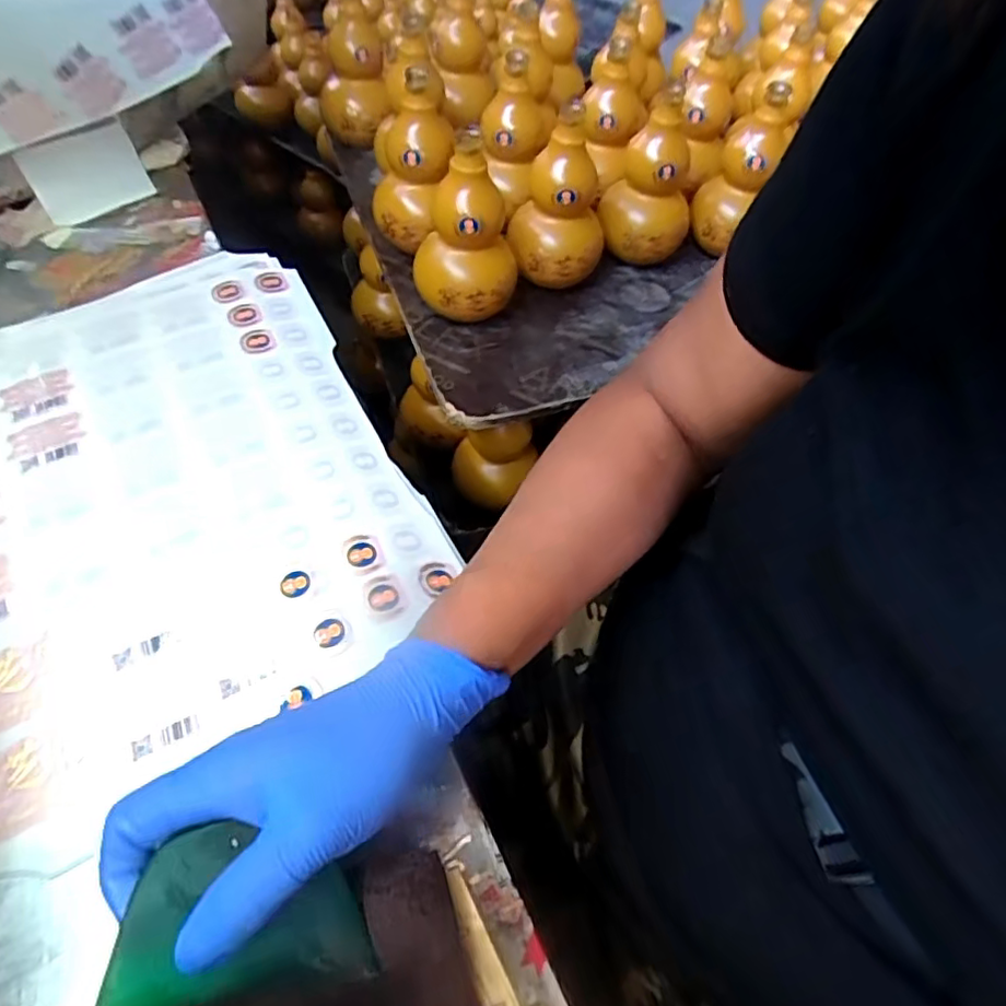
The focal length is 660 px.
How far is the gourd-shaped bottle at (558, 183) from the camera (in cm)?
68.4
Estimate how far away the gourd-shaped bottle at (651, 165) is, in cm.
72.6
